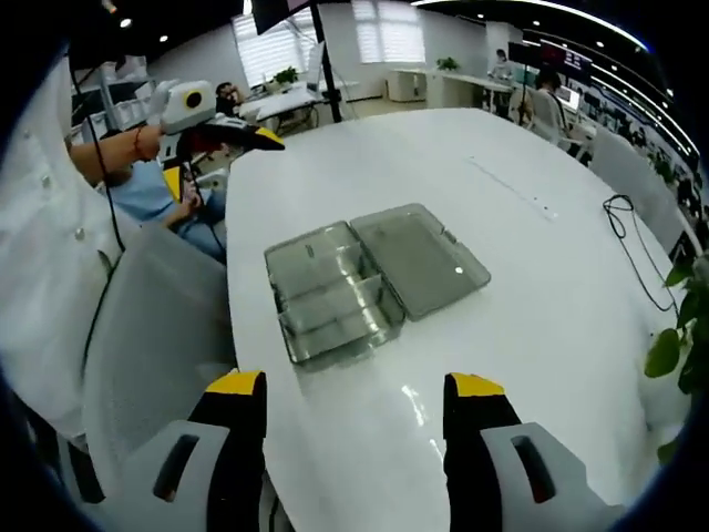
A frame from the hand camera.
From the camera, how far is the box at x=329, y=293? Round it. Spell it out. twenty-nine centimetres
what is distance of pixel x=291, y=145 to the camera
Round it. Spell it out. sixty-five centimetres
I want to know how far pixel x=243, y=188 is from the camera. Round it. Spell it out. fifty-one centimetres
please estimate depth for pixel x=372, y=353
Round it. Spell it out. twenty-four centimetres
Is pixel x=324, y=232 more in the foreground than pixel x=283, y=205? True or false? true
